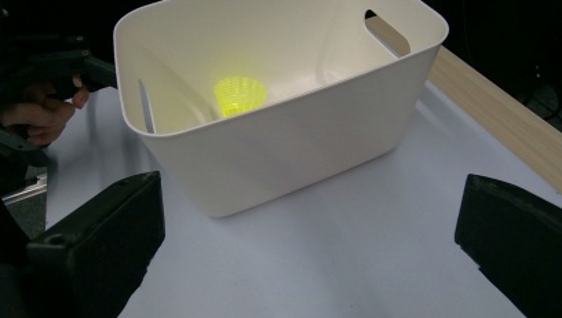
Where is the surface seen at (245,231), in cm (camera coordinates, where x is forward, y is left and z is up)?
(30.4, 3.6, -7.4)

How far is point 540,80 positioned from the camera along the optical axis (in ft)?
3.986

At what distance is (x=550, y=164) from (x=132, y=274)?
44.5cm

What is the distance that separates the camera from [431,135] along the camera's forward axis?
1.171 feet

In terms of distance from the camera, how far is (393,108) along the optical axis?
265 mm

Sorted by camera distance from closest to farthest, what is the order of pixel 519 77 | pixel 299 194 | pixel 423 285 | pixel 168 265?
pixel 423 285, pixel 168 265, pixel 299 194, pixel 519 77

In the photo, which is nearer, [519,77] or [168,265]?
[168,265]

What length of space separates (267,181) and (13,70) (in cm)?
24.1

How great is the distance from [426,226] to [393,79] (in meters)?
0.154

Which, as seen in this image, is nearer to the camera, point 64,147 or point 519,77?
point 64,147

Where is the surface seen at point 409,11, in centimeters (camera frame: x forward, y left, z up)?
(27.2, -11.7, 13.5)

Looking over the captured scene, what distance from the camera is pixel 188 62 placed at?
0.343 meters

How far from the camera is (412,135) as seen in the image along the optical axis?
0.359m

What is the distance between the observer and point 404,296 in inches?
10.19

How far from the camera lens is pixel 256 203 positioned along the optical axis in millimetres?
303

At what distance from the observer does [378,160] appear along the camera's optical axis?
342 millimetres

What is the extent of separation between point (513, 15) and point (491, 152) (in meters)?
1.059

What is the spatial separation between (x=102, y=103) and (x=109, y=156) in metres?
0.104

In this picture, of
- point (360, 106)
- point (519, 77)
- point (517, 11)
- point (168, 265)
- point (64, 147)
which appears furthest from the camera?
point (519, 77)

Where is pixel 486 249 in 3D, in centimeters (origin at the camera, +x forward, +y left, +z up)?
(7.8, -5.4, -2.4)

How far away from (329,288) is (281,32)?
0.290m

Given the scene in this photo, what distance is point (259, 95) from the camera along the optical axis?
0.384m

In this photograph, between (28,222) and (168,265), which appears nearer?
(168,265)
